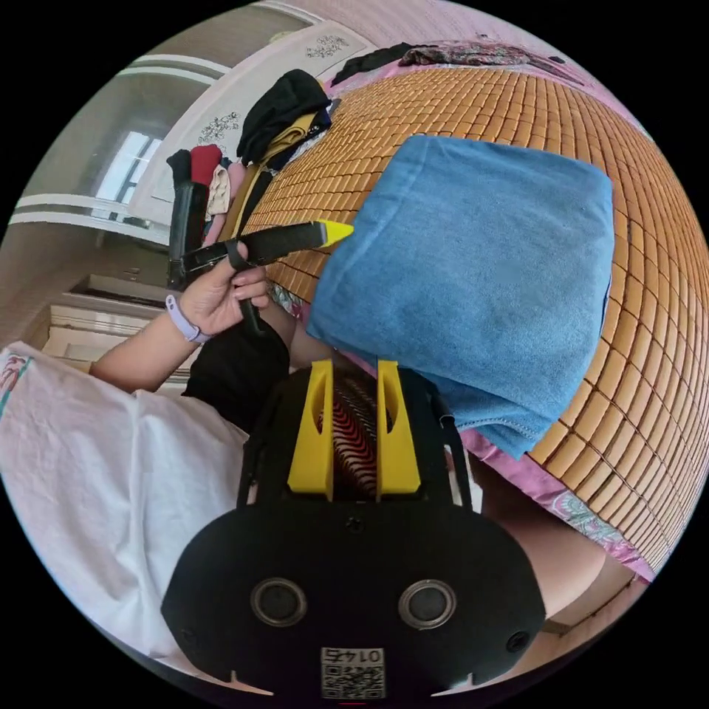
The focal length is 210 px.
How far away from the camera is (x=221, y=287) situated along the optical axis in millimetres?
175

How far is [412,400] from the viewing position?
0.087 metres

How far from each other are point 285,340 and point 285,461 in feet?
1.297

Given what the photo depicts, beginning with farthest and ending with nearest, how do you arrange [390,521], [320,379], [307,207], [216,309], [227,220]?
1. [227,220]
2. [307,207]
3. [216,309]
4. [320,379]
5. [390,521]

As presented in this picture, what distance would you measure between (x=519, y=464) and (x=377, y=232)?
285mm

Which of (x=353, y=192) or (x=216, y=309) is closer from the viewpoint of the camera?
(x=216, y=309)

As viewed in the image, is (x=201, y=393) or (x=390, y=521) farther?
(x=201, y=393)

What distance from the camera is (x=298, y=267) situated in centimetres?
31.6

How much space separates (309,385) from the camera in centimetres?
9.6

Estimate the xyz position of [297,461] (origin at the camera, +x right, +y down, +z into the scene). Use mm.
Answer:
(-20, 34, 65)

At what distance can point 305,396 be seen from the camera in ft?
0.297

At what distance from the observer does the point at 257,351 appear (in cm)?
33.6

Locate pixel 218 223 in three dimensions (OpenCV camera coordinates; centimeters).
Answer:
(-44.4, -44.7, 49.8)

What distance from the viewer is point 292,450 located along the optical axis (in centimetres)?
6.8

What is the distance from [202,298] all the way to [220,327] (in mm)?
44

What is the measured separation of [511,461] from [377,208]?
1.017 feet

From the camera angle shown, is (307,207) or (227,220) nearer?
(307,207)

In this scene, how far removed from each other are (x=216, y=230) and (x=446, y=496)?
817 mm

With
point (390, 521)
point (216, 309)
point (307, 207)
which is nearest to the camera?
point (390, 521)

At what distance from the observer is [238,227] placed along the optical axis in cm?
52.9

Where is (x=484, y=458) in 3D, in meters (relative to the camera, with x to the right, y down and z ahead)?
(0.129, 0.097, 0.170)

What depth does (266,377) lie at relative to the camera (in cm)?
32.5

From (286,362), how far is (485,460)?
0.353 m
